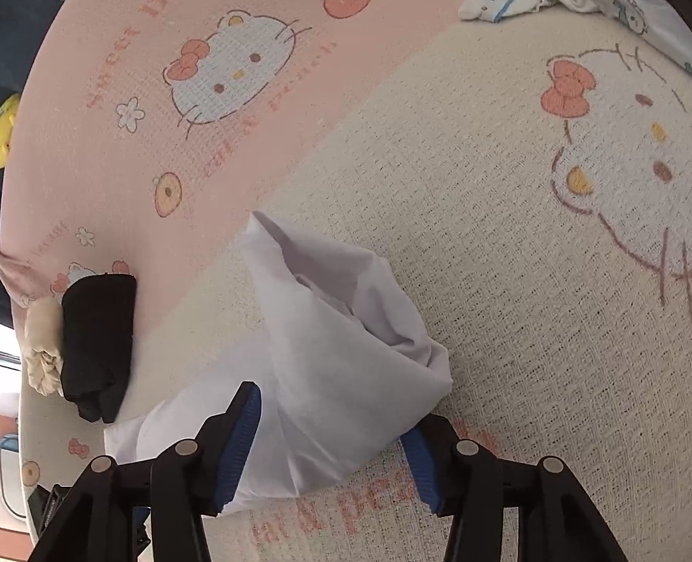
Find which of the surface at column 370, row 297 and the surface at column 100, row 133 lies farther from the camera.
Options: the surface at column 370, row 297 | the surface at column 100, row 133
the surface at column 100, row 133

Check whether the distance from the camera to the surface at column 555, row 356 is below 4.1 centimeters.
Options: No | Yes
No

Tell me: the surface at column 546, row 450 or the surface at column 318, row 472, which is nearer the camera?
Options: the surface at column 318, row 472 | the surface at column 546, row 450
the surface at column 546, row 450

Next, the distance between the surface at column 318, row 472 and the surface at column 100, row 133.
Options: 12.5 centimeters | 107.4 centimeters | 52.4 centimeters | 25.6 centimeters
52.4 centimeters

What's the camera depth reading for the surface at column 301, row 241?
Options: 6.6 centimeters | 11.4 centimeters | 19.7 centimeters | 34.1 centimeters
11.4 centimeters

